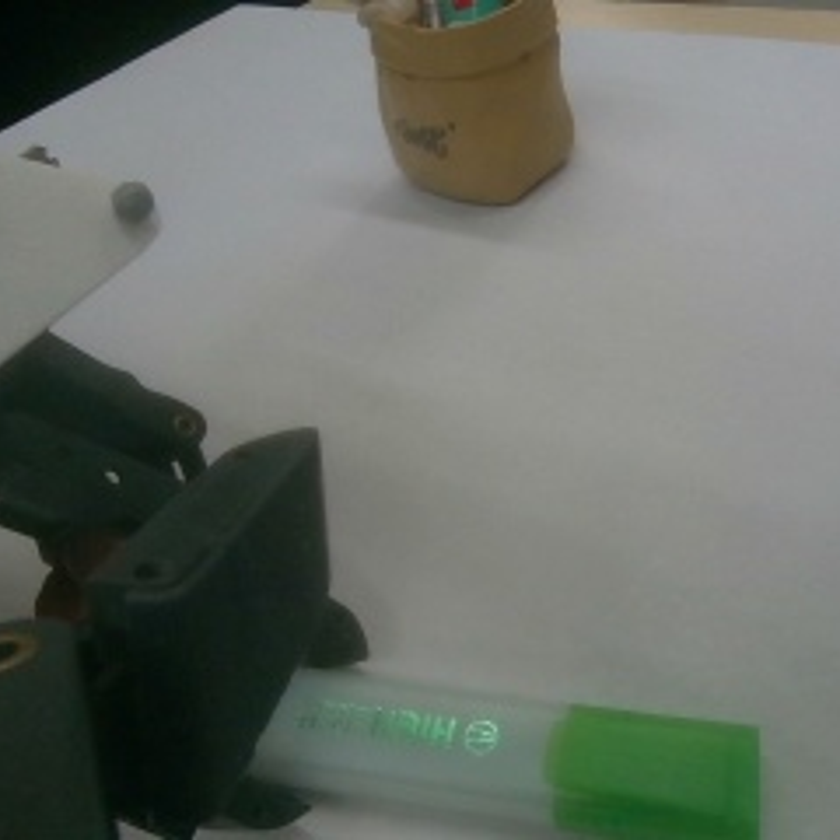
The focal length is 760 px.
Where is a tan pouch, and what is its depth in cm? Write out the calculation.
Position in the image: (477, 113)
Edges: (379, 103), (568, 103)
Apparent size = 568 − 379 = 189 px
Real size ≈ 8.1 cm
Distance = focal length × real size ÷ apparent size = 760 × 8.1 ÷ 189 = 32.6 cm
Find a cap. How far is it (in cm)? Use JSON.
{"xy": [656, 771], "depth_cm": 14.9}
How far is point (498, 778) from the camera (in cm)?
15.9
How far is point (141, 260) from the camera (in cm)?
35.5
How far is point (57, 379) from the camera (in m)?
0.154
